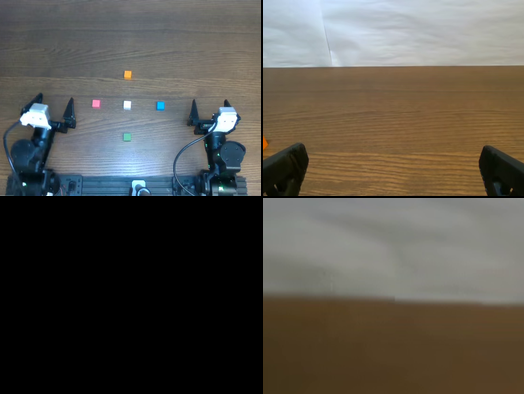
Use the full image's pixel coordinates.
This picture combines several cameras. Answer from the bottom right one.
[INFO] depth of the surface at (482, 285) (cm): 65
[INFO] depth of the surface at (372, 308) (cm): 63
[INFO] depth of the surface at (451, 378) (cm): 48
[INFO] depth of the surface at (426, 224) (cm): 61
[INFO] depth of the surface at (413, 291) (cm): 65
